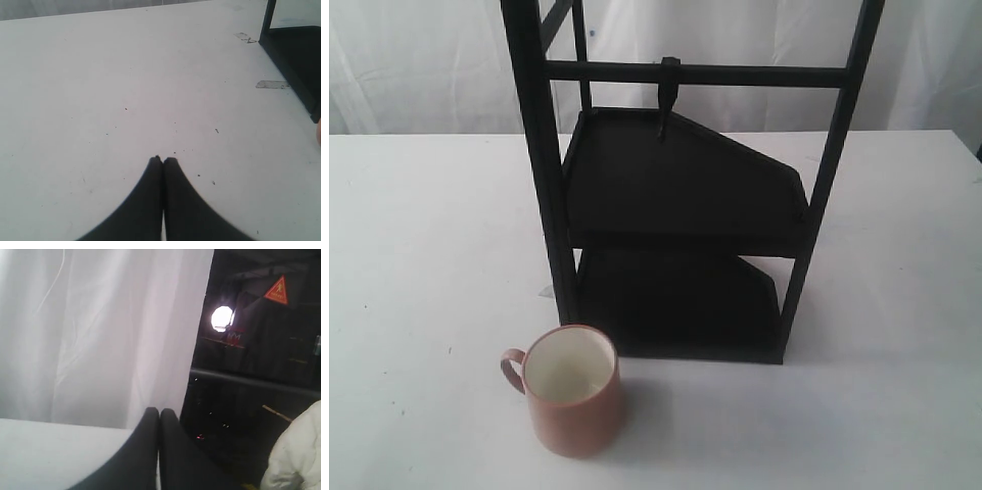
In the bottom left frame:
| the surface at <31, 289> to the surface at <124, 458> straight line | 558 mm. |
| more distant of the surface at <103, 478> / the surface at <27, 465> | The surface at <27, 465>. |
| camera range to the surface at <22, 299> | 535 mm. |
